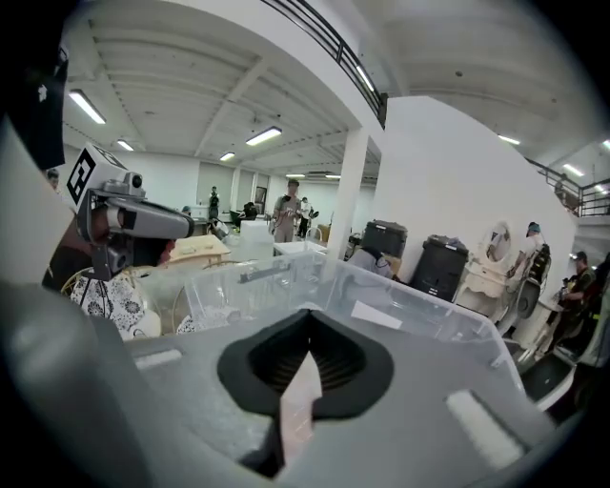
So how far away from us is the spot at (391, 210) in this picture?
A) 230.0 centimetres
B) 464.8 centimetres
A
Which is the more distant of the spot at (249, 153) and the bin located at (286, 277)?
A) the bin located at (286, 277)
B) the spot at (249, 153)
B
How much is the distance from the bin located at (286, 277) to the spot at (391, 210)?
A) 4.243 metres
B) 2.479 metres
B
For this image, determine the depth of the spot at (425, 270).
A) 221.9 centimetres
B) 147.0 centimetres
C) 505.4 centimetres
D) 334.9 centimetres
B
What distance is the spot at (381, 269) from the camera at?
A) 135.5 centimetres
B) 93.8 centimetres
A
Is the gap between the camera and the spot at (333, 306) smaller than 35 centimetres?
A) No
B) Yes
A
